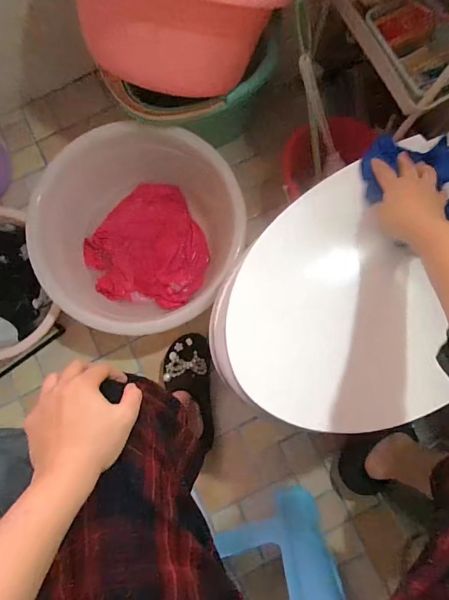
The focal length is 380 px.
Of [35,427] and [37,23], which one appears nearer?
[35,427]

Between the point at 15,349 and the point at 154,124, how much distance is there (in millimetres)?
631

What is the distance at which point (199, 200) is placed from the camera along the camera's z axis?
0.96m

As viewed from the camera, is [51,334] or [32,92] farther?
[32,92]

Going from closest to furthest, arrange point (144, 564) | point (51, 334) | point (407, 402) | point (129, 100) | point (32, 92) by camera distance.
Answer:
point (144, 564) < point (407, 402) < point (129, 100) < point (51, 334) < point (32, 92)

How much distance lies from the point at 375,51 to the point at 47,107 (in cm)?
85.6

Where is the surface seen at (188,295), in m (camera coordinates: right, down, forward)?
(-0.091, -0.011, 0.951)

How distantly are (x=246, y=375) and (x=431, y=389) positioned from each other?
0.25 metres

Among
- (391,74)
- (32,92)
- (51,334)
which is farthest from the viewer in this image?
(32,92)

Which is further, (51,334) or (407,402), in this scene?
(51,334)

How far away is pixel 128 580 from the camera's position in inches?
14.03

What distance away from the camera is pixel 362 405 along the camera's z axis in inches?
20.48

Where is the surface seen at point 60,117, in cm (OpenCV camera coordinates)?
(-46.9, -52.2, 109.8)

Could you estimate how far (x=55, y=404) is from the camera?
0.37 m

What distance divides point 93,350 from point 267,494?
1.849ft

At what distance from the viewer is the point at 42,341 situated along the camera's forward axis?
923 millimetres

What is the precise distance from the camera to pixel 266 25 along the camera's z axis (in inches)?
29.19

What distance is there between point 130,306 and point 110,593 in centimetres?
66.3

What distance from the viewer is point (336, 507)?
35.35 inches

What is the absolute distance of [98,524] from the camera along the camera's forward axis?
363 mm

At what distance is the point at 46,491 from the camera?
31.2 centimetres

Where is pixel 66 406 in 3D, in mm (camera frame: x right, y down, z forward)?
(-152, 102, 368)

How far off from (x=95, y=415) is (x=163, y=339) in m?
0.64
